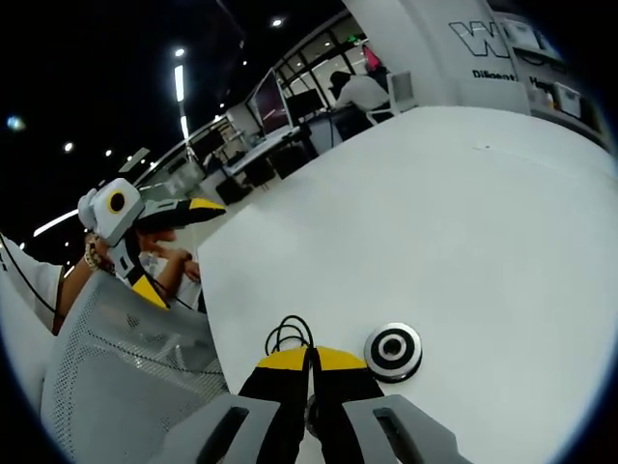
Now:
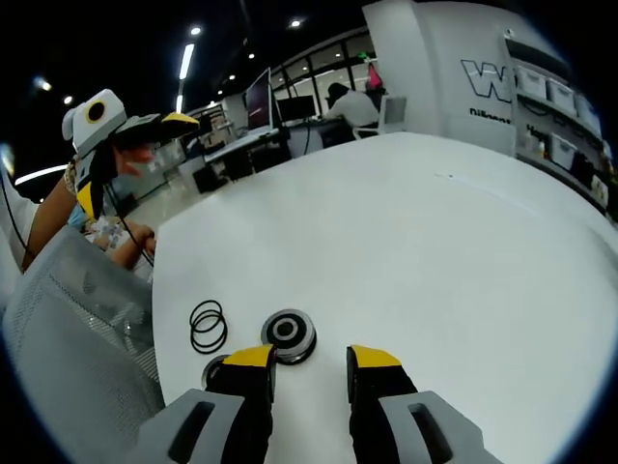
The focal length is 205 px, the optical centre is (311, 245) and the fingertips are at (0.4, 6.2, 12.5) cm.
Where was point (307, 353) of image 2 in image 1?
[413, 370]
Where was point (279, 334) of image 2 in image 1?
[386, 354]
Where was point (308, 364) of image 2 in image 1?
[412, 380]
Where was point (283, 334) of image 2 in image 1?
[391, 354]
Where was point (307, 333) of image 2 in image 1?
[415, 349]
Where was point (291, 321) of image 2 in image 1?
[397, 338]
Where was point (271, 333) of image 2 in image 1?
[377, 353]
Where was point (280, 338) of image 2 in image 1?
[388, 358]
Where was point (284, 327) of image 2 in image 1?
[390, 345]
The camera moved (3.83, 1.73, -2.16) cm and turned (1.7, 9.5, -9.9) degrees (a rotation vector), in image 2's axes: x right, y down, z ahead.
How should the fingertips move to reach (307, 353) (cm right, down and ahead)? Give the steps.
In image 1: (413, 370)
Lens distortion: too large to triangulate
Depth by eye ≈ 13.6 cm
Right of the camera ≈ -0.3 cm
Down from the camera ≈ 7.9 cm
Offset = (right, down, depth) - fingertips = (-0.3, 7.9, 13.6) - (0.4, 6.2, 12.5) = (-0.7, 1.7, 1.1) cm
Between the fingers? maybe
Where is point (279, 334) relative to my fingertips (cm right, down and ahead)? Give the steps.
In image 1: (386, 354)
Lens distortion: too large to triangulate
Depth by eye ≈ 14.0 cm
Right of the camera ≈ -2.4 cm
Down from the camera ≈ 6.6 cm
Offset = (right, down, depth) - fingertips = (-2.4, 6.6, 14.0) - (0.4, 6.2, 12.5) = (-2.8, 0.4, 1.5) cm
Between the fingers? maybe
